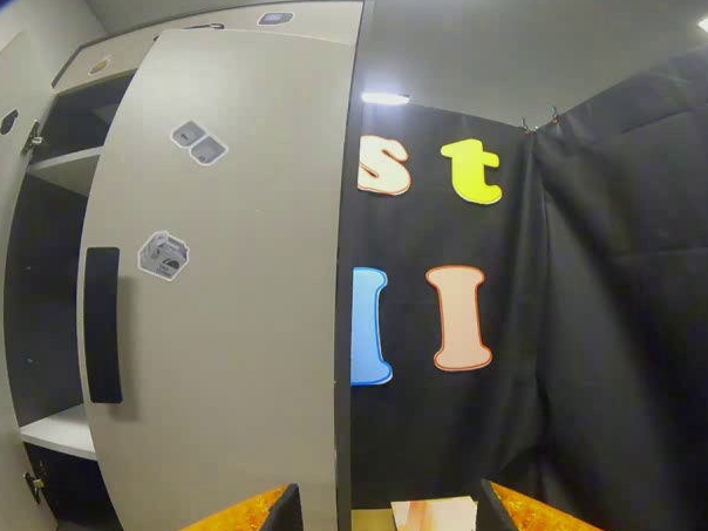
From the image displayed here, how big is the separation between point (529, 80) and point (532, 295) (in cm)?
106.0

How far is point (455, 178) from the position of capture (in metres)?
1.09

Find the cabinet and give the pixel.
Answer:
[60,287]

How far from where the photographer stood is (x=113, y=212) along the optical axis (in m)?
0.29

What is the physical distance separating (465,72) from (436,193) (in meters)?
0.73

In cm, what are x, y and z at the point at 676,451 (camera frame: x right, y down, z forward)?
(68.6, 40.8, 47.2)

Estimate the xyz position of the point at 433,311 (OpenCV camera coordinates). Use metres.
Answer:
(0.202, 0.131, 0.941)

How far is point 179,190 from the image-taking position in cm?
31.3

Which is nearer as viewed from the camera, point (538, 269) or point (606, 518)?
point (606, 518)

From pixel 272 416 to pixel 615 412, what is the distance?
32.31 inches

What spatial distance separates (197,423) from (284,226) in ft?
0.72

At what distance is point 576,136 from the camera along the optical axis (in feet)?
3.15

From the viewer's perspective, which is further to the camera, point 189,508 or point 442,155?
point 442,155

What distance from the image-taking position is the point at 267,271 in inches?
12.95

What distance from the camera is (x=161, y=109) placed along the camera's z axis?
0.31 m

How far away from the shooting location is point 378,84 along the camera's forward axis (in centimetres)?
127.2

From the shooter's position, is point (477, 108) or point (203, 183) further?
point (477, 108)

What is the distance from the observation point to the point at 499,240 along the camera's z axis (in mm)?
1051
